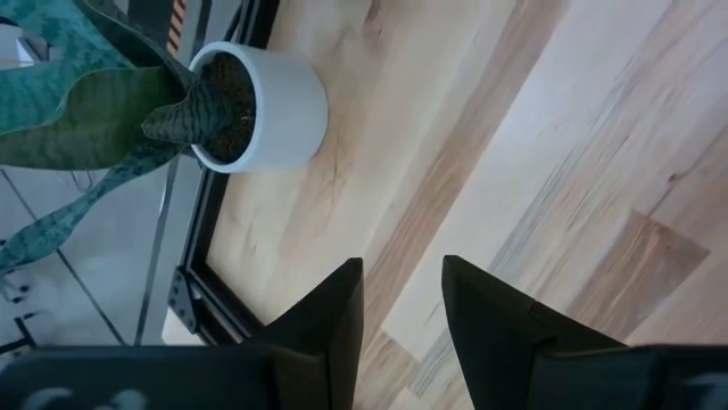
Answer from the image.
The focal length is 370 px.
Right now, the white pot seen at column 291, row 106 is 21 cm from the gripper tips.
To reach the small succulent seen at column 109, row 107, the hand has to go left.
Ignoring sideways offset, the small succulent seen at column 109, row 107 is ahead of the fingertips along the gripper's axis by 9 cm.
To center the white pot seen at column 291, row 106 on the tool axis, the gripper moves 7 cm to the left and 3 cm up.
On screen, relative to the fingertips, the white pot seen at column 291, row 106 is higher.
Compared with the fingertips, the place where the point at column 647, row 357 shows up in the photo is lower.
